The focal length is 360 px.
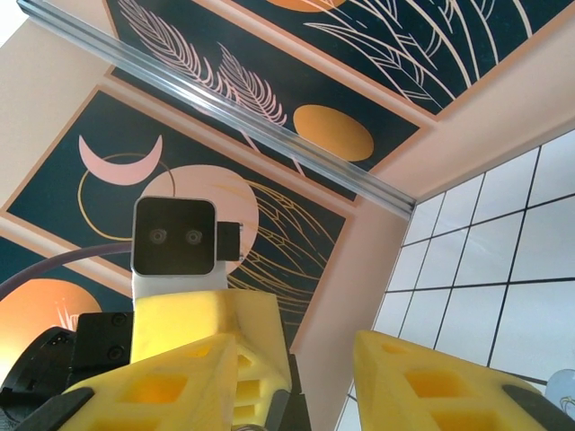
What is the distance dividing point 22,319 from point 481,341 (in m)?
0.740

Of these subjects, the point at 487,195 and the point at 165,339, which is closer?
the point at 165,339

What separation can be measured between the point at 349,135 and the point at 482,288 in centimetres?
38.4

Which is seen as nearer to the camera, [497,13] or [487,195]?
[497,13]

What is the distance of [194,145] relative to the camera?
2.519 ft

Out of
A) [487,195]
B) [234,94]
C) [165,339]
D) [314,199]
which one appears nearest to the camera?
[165,339]

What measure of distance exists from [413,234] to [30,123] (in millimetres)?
796

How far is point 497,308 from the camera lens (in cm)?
40.2

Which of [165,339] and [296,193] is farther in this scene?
[296,193]

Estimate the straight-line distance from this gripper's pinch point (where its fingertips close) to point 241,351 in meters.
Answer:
0.016

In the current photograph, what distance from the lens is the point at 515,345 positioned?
0.356 metres

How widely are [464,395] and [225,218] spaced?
70.4 cm

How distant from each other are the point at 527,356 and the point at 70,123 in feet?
2.774

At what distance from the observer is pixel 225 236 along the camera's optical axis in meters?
0.201

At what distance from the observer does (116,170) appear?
722 millimetres

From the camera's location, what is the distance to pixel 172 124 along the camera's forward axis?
766 millimetres

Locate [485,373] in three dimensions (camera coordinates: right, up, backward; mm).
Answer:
(38, -29, -67)

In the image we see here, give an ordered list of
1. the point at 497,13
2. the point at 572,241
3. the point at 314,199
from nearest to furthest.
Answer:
the point at 572,241 → the point at 497,13 → the point at 314,199

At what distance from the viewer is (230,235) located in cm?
20.3

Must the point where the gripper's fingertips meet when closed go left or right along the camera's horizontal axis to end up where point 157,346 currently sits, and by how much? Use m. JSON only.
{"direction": "left", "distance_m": 0.040}

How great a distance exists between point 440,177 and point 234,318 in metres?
0.677

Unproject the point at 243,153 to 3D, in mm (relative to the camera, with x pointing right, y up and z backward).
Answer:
(-96, 147, -788)

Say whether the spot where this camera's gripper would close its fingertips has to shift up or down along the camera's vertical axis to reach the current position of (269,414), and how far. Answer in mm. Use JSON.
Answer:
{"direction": "down", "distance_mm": 31}

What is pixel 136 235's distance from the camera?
17.9 centimetres

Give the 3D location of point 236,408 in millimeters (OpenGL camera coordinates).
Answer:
(-17, -62, -116)

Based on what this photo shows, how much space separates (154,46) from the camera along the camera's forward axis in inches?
27.91

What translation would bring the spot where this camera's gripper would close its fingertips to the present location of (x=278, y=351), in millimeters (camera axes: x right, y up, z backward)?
(-5, -8, -22)
